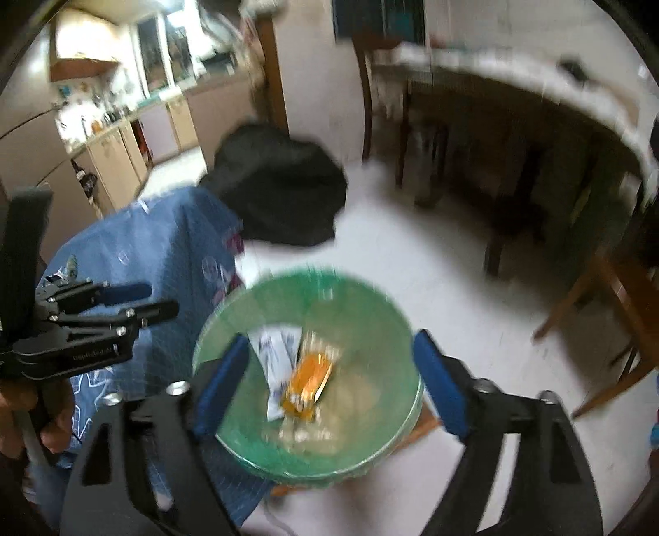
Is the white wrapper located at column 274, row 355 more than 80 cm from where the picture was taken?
No.
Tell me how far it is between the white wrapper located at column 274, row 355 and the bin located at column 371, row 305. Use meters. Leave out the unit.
0.152
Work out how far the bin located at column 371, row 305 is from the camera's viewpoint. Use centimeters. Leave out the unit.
29.6
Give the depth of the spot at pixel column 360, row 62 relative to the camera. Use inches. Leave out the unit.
45.5
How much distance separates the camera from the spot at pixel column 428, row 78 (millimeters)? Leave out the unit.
466
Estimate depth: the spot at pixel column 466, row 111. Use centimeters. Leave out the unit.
55.2
